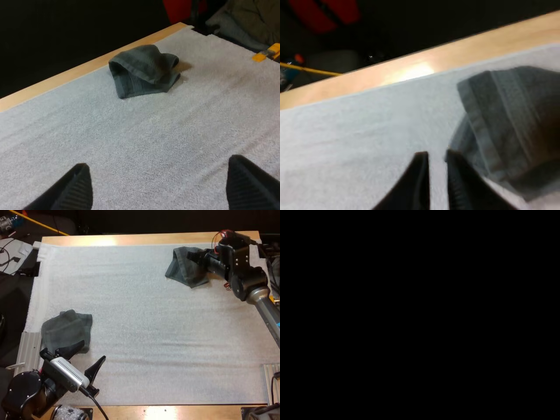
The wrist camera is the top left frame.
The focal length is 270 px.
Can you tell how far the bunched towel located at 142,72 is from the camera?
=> Roughly 62.4 cm
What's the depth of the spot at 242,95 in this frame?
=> Roughly 59.8 cm
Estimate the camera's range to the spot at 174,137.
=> Roughly 50.9 cm
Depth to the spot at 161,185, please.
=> Roughly 43.2 cm
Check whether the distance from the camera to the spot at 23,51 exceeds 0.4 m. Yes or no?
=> Yes
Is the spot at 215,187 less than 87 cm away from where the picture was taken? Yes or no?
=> Yes
